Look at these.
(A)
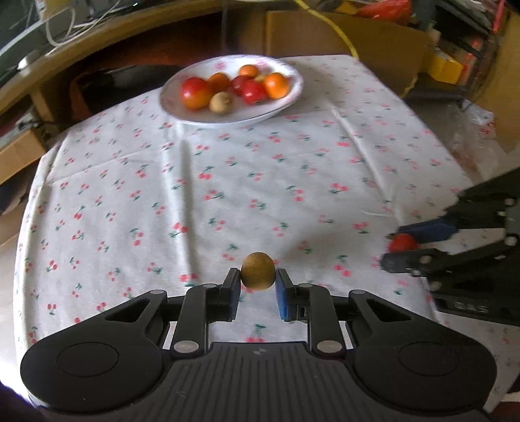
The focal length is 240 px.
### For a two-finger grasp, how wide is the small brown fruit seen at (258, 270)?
approx. 0.8 inches

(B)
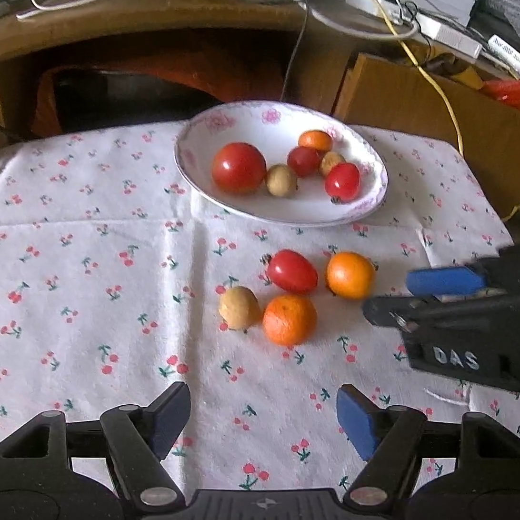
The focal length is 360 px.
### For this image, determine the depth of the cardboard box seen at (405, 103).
approx. 13.6 inches

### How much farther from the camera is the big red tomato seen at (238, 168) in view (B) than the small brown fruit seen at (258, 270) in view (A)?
4.1 inches

